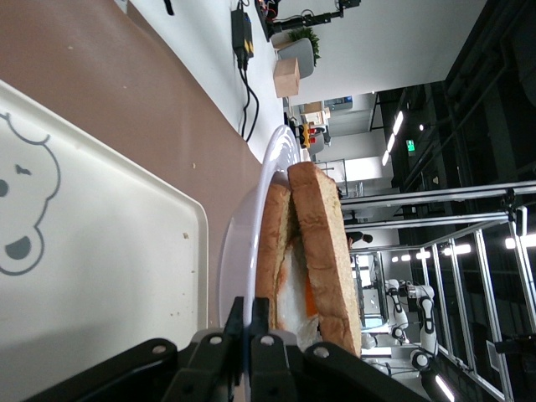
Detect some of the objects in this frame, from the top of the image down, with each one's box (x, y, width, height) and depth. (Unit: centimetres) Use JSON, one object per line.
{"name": "black power adapter", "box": [231, 8, 23, 62], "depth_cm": 78.2}
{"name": "cardboard box", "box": [274, 58, 26, 40], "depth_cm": 136.2}
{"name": "white rectangular tray", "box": [0, 81, 208, 321], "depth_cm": 27.3}
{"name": "bread sandwich", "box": [255, 162, 106, 194], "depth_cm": 18.0}

